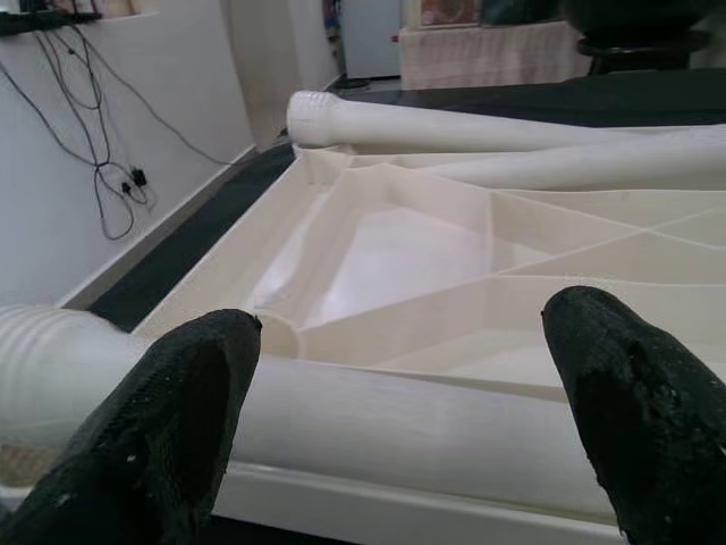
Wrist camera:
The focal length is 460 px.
### Which of the two, pixel <146, 368> or pixel <421, 132>, is further from the camera?
Pixel <421, 132>.

### In this picture, how far from the camera is pixel <571, 206>?
31.5 cm.

### Camera-to-pixel <459, 50> range?
133.0 cm.

